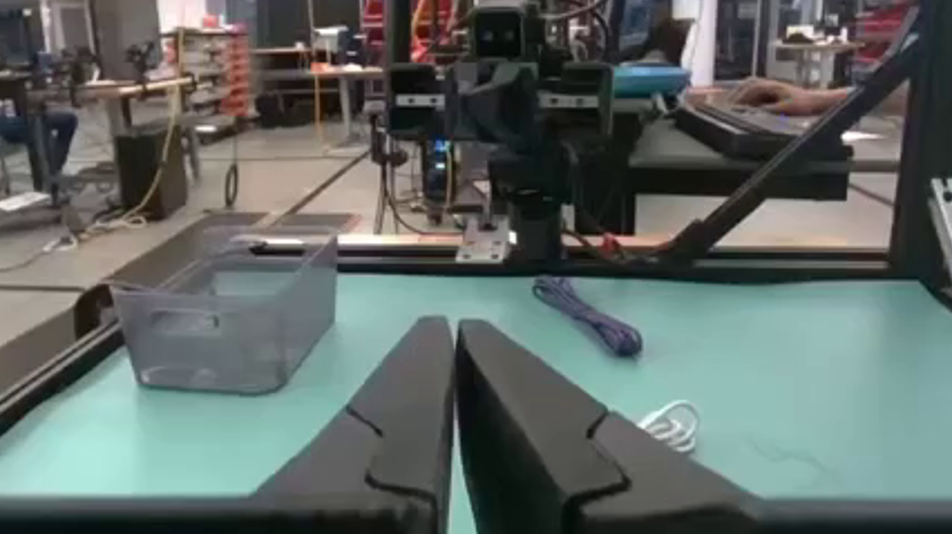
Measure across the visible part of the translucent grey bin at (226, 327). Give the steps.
True size ≈ 20.0 cm
Opposite edges: (117, 310), (334, 310)
Size in pixels = 334 − 117 = 217 px
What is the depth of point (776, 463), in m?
0.449
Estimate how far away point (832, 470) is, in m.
0.437
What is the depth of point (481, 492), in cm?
8.6
